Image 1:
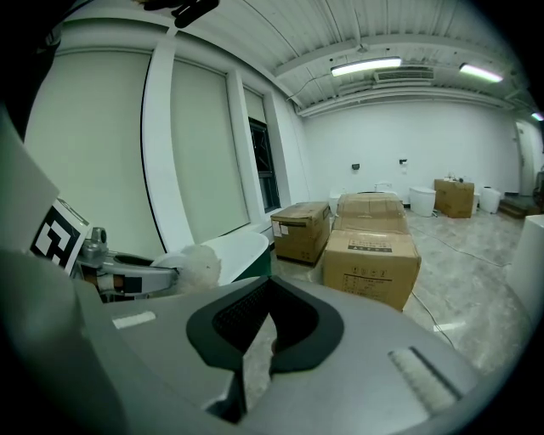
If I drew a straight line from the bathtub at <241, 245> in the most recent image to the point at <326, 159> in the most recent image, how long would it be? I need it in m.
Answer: 2.91 m
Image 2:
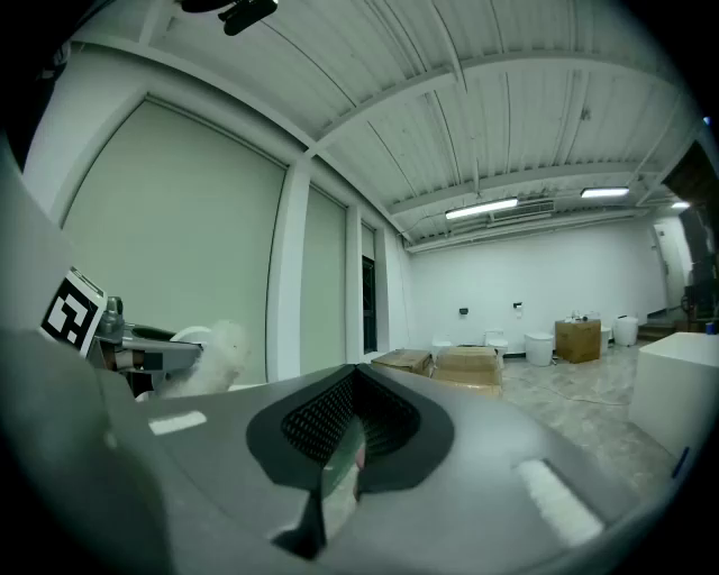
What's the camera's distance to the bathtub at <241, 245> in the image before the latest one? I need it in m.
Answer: 1.03 m
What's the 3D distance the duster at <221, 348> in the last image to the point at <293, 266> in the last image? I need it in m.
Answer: 1.27 m
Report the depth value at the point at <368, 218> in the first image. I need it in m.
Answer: 0.82 m
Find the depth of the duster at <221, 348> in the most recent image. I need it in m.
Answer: 0.18 m
